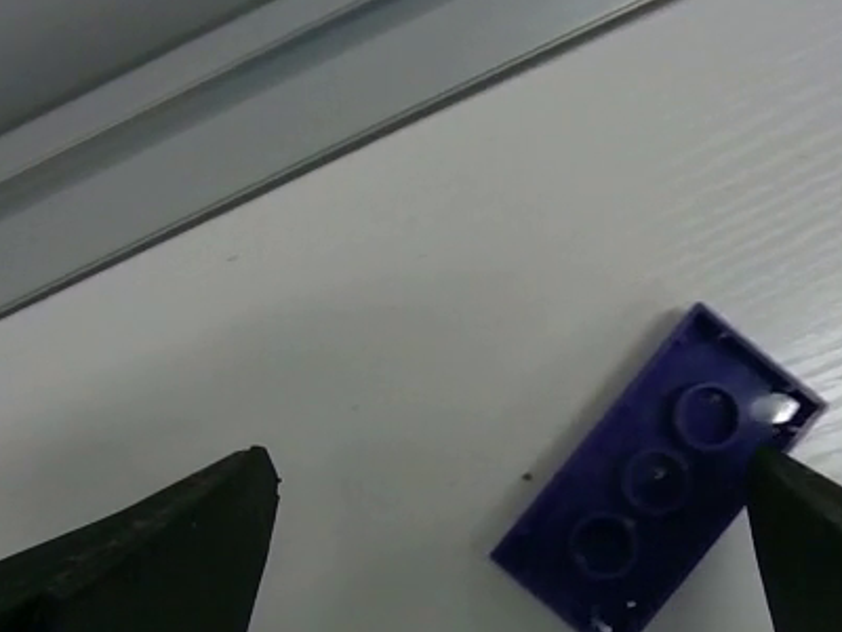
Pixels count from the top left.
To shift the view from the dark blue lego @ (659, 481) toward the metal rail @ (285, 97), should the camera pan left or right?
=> left
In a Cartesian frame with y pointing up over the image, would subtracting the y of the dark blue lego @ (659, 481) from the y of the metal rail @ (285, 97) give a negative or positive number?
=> positive
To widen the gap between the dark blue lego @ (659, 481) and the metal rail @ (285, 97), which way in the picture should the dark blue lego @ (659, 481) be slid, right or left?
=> right
